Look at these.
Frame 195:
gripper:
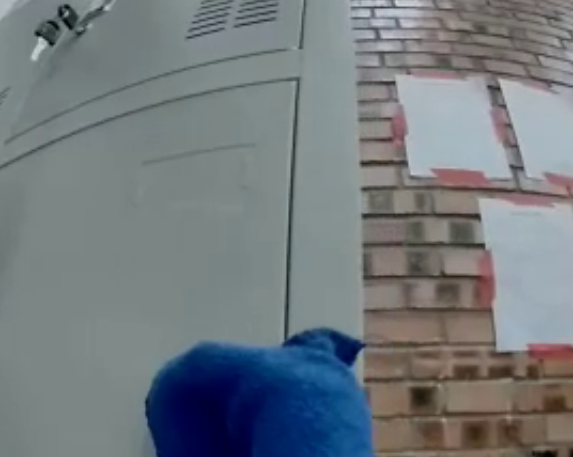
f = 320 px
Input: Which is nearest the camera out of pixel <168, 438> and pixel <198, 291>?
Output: pixel <168, 438>
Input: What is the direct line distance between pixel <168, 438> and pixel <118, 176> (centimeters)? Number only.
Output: 15.3
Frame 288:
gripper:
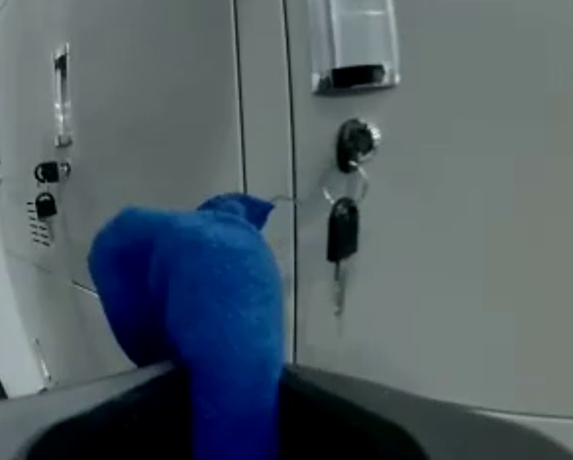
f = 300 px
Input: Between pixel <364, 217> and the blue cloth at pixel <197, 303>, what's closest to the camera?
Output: blue cloth at pixel <197, 303>
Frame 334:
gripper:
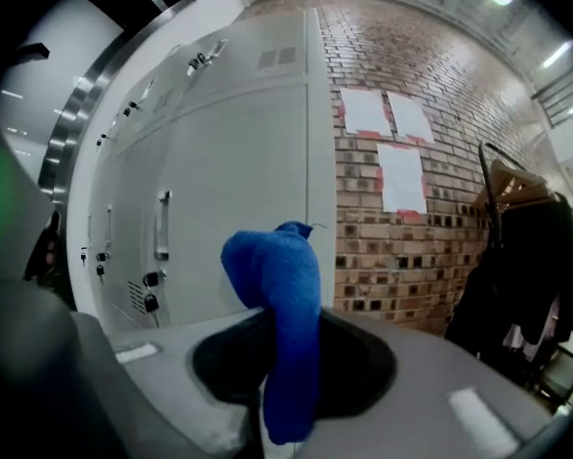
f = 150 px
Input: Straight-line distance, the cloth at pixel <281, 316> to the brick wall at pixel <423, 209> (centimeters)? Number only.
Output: 70.8
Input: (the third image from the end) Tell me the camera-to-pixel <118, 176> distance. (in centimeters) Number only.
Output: 19.2
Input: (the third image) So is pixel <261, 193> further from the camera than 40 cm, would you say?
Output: No
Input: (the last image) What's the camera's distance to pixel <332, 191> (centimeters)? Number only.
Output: 15.0
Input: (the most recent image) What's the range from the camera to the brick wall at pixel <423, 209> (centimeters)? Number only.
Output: 47.2
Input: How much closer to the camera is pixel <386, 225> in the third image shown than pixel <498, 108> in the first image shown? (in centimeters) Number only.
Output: 18.5
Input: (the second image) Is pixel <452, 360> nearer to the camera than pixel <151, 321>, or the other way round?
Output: pixel <151, 321>
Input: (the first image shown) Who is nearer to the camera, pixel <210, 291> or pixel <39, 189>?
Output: pixel <210, 291>
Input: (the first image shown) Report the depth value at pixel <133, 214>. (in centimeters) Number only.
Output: 17.5
